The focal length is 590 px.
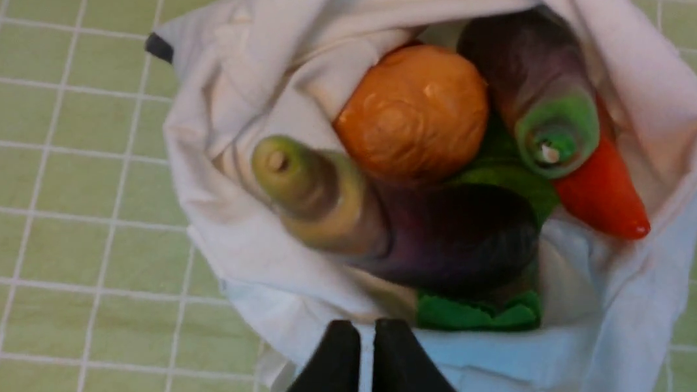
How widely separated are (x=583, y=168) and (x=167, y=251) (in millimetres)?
250

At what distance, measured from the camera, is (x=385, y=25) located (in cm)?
24.6

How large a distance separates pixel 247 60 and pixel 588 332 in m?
0.172

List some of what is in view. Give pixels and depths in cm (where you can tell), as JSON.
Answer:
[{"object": "red pepper", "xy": [602, 192], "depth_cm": 21.1}, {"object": "round orange-brown vegetable", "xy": [412, 110], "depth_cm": 24.0}, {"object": "bag", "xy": [620, 367], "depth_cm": 22.1}, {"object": "eggplant", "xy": [445, 236]}]

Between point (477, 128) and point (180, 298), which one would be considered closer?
point (477, 128)

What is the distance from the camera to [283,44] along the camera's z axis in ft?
0.783

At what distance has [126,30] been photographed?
1.345 feet

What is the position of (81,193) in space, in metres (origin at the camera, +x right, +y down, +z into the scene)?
(-0.166, -0.002, 0.372)

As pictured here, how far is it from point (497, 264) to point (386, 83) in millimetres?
86

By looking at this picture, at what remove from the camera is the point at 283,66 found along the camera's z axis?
9.55 inches

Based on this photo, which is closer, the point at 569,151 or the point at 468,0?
the point at 569,151

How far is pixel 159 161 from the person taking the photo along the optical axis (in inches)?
15.05

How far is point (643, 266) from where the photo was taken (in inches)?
8.94

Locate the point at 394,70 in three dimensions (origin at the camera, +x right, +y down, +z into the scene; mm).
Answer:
(19, -52, 247)

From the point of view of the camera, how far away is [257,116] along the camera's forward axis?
0.248 meters

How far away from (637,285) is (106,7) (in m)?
0.373

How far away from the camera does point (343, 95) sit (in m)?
0.247

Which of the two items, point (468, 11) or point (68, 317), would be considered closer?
point (468, 11)
